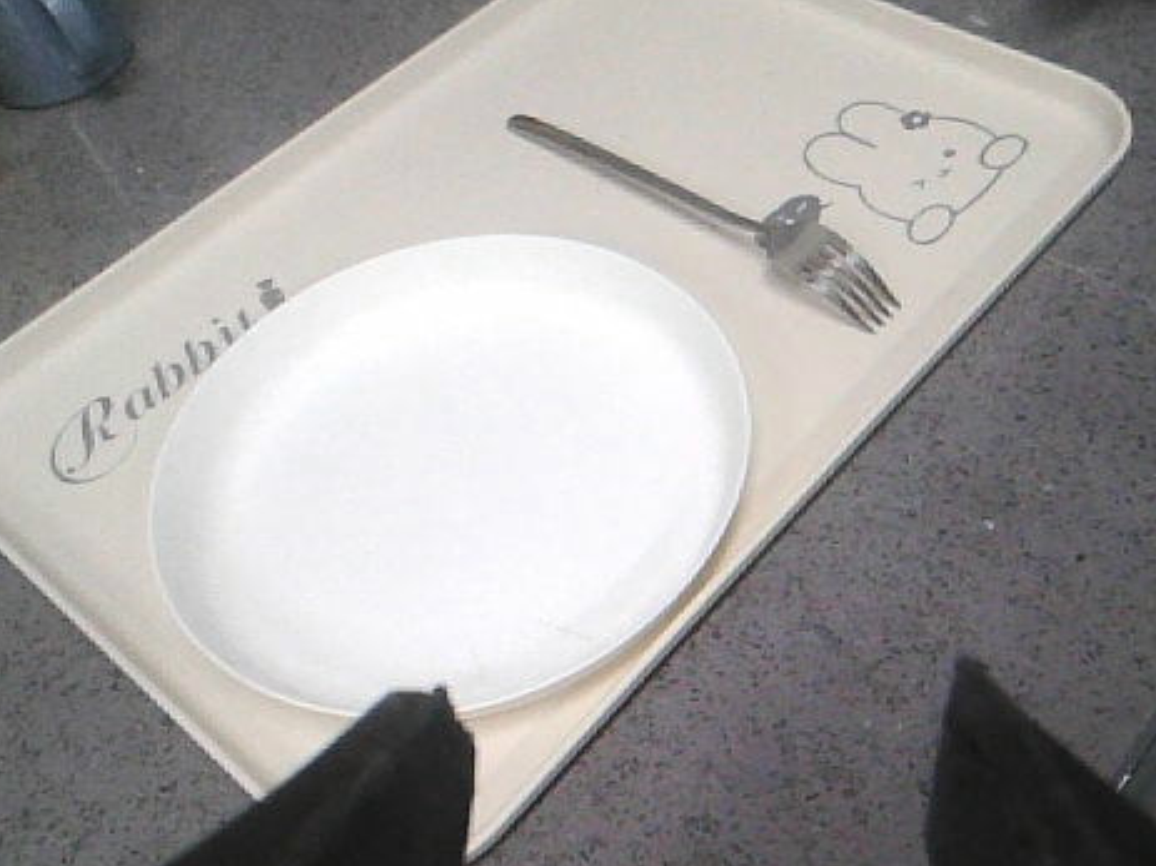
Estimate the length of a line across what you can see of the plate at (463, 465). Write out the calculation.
Real size ≈ 18.1 cm
Edges: (156, 474), (742, 474)
Apparent size = 742 - 156 = 586 px
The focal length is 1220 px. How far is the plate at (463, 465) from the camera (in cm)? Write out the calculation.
Distance from the camera = focal length * real size / apparent size = 1220 * 18.1 / 586 = 37.7 cm
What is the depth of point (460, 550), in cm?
37.1
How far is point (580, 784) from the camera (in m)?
0.329
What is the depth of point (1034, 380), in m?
0.395
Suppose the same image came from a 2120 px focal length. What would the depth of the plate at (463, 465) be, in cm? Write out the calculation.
Distance from the camera = focal length * real size / apparent size = 2120 * 18.1 / 586 = 65.5 cm
